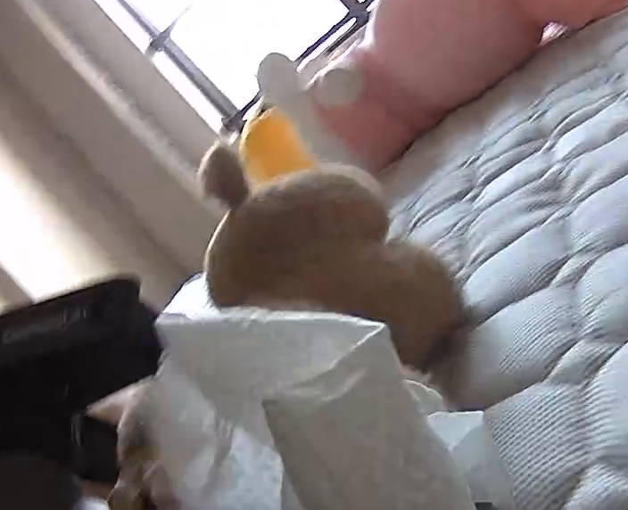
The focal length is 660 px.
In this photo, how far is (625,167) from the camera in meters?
0.33

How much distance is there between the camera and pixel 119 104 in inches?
102.93

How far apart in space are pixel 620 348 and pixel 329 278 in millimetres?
142

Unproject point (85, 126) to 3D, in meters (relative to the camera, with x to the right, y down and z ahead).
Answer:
(-0.977, -0.565, 2.679)

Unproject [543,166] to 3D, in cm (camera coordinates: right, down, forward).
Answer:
(15.2, -6.3, 42.8)

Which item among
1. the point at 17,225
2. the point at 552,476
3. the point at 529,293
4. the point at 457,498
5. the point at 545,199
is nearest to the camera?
the point at 457,498

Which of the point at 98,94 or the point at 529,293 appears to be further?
the point at 98,94

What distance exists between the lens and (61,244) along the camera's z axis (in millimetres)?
2537

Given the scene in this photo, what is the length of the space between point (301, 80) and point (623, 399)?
816mm

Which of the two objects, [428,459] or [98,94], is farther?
[98,94]

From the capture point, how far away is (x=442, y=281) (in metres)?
0.32

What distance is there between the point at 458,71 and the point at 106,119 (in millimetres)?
2119

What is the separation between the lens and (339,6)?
239.2 centimetres

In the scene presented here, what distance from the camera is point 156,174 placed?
2.67m

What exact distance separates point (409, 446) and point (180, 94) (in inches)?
106.06

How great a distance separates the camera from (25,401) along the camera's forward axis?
0.631 feet

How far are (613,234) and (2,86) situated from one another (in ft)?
9.79

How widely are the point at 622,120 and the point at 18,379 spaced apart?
374mm

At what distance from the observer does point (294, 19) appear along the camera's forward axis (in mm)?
2455

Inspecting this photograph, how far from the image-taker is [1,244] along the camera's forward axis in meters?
2.22

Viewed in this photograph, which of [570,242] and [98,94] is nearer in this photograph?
[570,242]

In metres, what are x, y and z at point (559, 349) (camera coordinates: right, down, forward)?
(0.092, 0.034, 0.235)

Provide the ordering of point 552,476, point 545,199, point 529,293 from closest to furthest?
point 552,476 → point 529,293 → point 545,199
